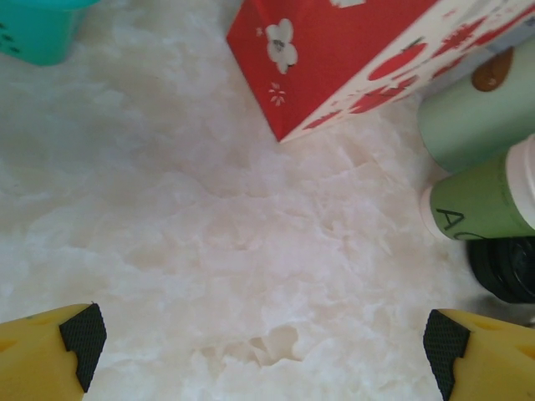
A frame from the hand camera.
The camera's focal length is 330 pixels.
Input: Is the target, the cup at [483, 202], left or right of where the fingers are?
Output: right
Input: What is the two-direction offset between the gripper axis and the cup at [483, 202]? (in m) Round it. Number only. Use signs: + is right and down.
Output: 0.19, 0.05
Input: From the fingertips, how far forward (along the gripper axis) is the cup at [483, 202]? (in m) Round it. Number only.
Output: 0.18
